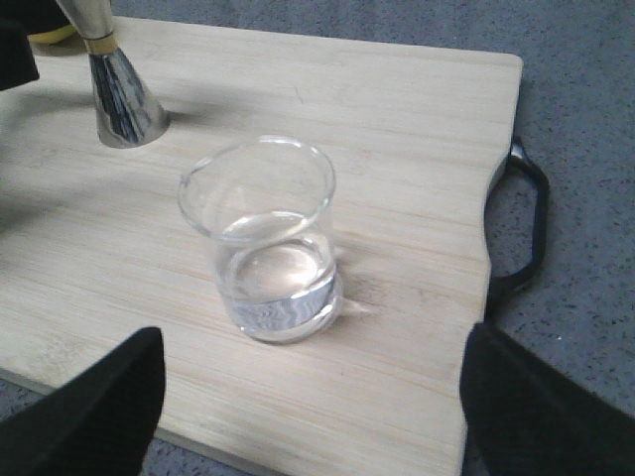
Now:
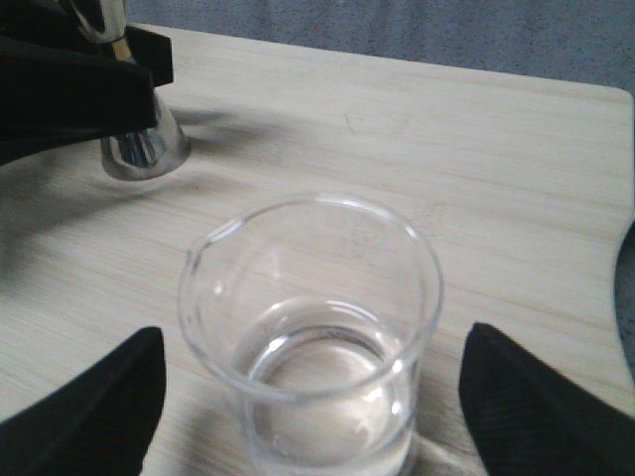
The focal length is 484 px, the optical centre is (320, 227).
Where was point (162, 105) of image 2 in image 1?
[144, 86]
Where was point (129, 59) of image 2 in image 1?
[116, 50]
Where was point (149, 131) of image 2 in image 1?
[136, 108]
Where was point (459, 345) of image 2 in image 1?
[375, 244]
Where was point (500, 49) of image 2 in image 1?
[428, 25]
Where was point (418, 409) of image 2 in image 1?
[344, 283]
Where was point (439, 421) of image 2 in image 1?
[357, 289]
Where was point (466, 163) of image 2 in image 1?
[389, 120]
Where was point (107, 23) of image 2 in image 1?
[98, 22]
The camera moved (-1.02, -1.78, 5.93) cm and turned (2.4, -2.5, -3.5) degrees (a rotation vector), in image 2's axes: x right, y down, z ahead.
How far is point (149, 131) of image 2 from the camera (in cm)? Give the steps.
Match in image 1: (136, 108)
Lens distortion: small
Without the rotation = (136, 108) rotated by (-2.4, 2.5, 3.5) degrees = (168, 121)
Disparity in x = 168 - 149 = 19 px
Pixels from centre = 168 - 320 = -152 px
Depth = (focal length * move right - pixels from centre * move ahead) / disparity = (484 * (-1.02) - (-152) * 5.93) / 19 = (-493.68 - (-901.36)) / 19 = 407.68 / 19 = 21.5 cm
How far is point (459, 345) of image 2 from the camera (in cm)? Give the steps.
Match in image 1: (375, 244)
Lens distortion: small
Without the rotation = (375, 244) rotated by (-2.4, 2.5, 3.5) degrees = (395, 268)
Disparity in y = 268 - 345 = -77 px
Pixels from centre = 268 - 227 = 41 px
Depth = (focal length * move down - pixels from centre * move ahead) / disparity = (484 * (-1.78) - 41 * 5.93) / (-77) = (-861.52 - 243.13) / (-77) = -1104.65 / (-77) = 14.3 cm
